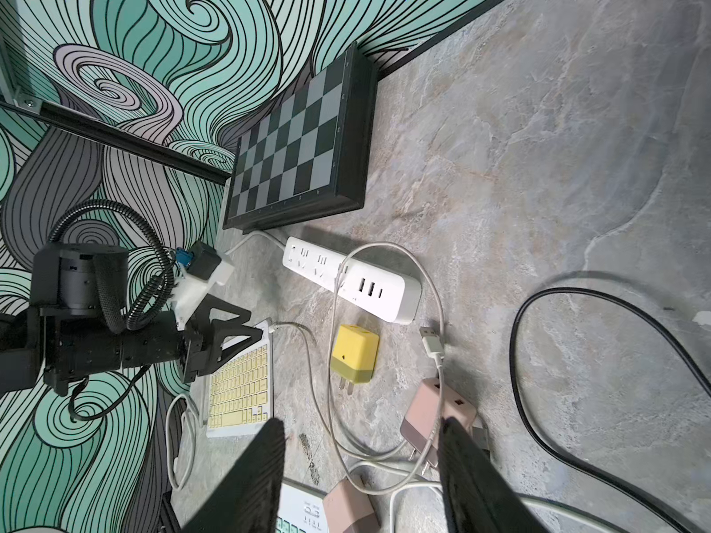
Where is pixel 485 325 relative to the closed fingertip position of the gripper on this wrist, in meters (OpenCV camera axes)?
(0.098, -0.008, 0.132)

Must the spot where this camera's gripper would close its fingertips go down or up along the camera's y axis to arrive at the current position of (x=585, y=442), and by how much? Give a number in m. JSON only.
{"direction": "down", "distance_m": 0.047}

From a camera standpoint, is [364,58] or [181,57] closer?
[364,58]

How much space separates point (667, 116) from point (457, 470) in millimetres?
223

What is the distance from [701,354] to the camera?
14.9cm

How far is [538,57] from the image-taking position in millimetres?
229

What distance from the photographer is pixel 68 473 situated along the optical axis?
1.997ft

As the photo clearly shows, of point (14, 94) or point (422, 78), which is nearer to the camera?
point (422, 78)

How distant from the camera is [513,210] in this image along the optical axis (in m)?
0.225

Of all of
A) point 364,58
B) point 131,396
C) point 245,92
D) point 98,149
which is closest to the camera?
point 364,58

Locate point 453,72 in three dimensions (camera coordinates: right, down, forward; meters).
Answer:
(0.094, -0.174, 0.287)

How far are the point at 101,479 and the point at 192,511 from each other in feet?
0.789

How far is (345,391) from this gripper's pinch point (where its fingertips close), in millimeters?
242

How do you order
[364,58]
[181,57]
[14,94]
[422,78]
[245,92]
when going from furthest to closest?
[14,94] > [245,92] > [181,57] > [364,58] > [422,78]

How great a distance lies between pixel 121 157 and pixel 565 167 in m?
0.821

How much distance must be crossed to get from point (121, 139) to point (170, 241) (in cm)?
22.5

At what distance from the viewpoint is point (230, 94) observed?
0.491 meters

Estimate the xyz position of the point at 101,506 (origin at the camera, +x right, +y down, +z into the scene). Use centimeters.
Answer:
(-54.4, 48.0, 64.6)

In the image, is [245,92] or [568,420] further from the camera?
[245,92]

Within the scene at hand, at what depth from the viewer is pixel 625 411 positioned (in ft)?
0.544

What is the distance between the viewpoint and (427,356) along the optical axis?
0.260 m

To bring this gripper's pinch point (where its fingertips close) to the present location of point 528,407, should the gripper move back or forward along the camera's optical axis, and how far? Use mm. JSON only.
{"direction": "forward", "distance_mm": 104}

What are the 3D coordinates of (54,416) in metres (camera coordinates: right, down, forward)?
(-0.594, 0.276, 0.594)

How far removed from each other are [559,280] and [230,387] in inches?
20.63

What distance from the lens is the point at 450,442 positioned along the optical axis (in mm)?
82

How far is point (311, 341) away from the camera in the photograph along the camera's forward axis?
0.383 meters

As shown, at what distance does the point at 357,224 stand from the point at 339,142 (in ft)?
0.293
